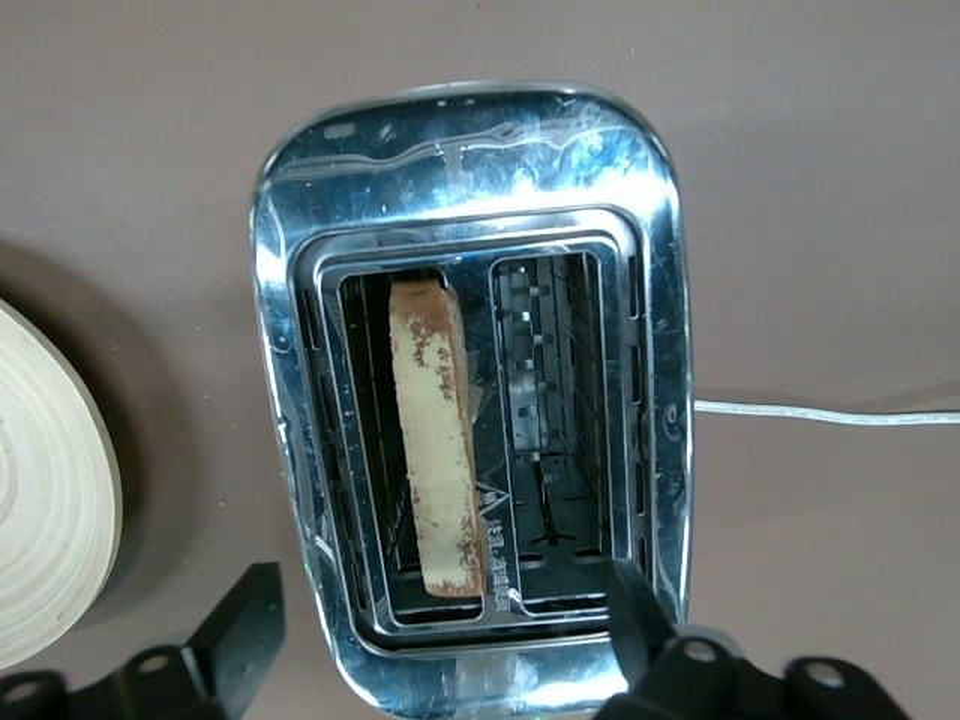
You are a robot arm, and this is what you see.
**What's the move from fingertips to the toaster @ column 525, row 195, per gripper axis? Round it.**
right: 2 centimeters, up: 11 centimeters, forward: 4 centimeters

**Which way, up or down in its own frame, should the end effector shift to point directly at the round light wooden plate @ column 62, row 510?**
down

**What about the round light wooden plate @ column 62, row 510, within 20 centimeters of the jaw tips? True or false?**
false

